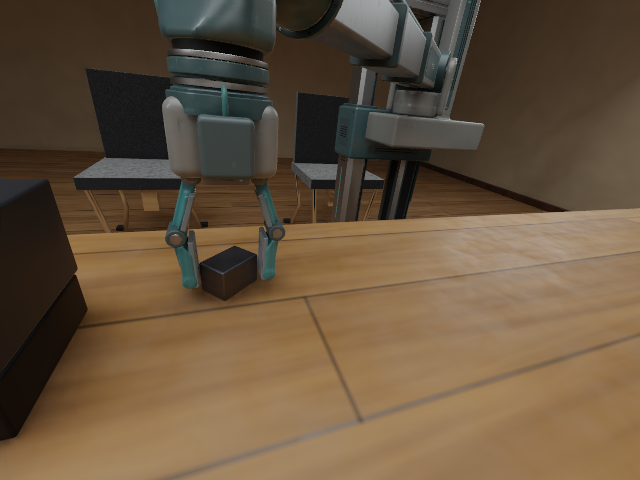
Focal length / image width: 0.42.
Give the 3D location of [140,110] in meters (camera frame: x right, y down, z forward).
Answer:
(-1.034, -0.746, 1.626)

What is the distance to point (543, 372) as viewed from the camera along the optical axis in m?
0.21

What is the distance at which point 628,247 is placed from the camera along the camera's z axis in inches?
18.14

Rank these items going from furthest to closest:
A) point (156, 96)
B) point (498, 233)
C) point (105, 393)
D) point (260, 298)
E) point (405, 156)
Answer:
point (156, 96), point (405, 156), point (498, 233), point (260, 298), point (105, 393)

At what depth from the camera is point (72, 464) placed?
0.442ft

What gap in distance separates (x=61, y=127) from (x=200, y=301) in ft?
16.36

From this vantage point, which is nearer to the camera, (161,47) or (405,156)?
(405,156)

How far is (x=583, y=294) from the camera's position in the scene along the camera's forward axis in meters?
0.32

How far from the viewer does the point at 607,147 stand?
284.6 centimetres

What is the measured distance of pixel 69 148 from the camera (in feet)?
12.50

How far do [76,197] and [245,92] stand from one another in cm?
297.0

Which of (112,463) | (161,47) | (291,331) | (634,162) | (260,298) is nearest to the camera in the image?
(112,463)

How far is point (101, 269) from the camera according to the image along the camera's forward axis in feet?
0.90

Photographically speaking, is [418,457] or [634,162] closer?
[418,457]

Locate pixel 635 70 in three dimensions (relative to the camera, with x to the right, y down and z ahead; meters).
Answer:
(2.932, -1.575, 2.624)

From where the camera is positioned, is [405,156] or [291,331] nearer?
[291,331]

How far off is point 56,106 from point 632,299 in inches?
206.03

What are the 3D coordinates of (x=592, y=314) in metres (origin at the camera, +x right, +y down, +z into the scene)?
(0.274, 0.075, 0.284)

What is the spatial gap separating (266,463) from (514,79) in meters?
4.88

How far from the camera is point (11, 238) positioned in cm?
14.7

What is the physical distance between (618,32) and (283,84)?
12.445ft

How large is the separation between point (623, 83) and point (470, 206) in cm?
171.4

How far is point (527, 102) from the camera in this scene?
354.0cm
